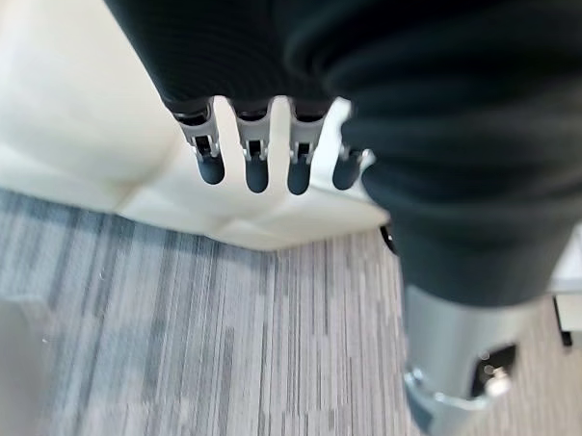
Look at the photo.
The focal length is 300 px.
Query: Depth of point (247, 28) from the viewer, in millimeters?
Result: 68 mm
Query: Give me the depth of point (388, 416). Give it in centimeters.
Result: 97.7 cm
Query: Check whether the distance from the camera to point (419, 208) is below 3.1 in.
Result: Yes
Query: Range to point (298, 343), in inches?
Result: 32.2 in
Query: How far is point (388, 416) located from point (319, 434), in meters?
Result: 0.322 m
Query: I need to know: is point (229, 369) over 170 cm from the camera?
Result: No
